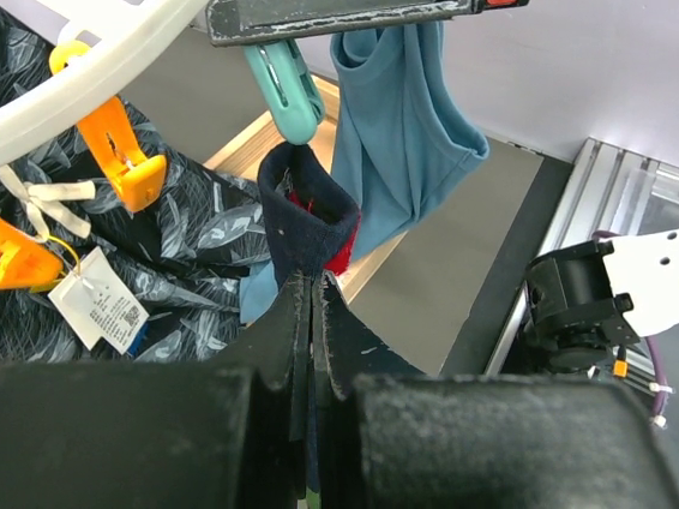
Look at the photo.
| measured depth of the dark navy sock | 14.5cm |
| the teal clip real-world length | 3.4cm |
| measured depth of the teal clip | 15.4cm |
| the teal clip at (286,83) ↔ the dark navy sock at (301,211) distance | 4.4cm |
